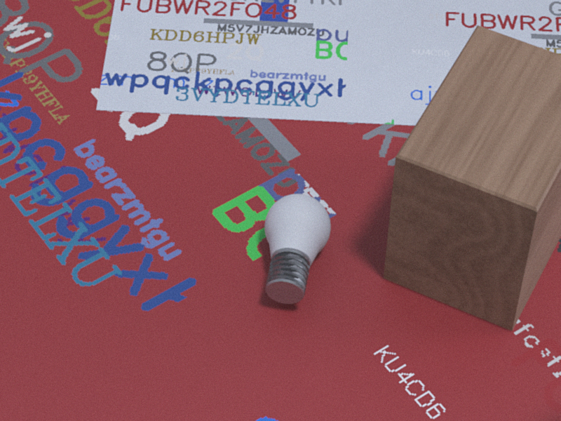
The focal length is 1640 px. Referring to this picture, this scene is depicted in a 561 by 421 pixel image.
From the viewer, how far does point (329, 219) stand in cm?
57.5

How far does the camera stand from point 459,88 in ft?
1.780

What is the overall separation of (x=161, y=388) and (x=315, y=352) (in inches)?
2.11

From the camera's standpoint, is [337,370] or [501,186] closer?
[501,186]

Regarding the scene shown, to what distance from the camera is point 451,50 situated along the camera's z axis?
25.45 inches

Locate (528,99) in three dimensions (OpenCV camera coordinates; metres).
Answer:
(0.082, -0.036, 0.540)

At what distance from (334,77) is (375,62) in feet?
0.060

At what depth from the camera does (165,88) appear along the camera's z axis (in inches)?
24.89

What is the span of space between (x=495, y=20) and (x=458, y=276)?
0.475 ft

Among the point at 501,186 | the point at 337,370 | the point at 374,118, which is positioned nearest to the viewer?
the point at 501,186

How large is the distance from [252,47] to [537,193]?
6.72 inches

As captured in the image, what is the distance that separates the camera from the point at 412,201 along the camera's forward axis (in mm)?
537

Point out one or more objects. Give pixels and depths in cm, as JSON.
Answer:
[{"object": "bulb", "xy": [294, 244], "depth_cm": 56.1}]

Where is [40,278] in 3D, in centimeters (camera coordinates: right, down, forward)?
(-8.4, 2.4, 57.5)

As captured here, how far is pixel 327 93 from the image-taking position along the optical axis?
631mm

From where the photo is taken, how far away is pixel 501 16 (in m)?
0.659

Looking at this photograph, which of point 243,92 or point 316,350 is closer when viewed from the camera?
point 316,350

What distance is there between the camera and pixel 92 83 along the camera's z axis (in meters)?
0.634
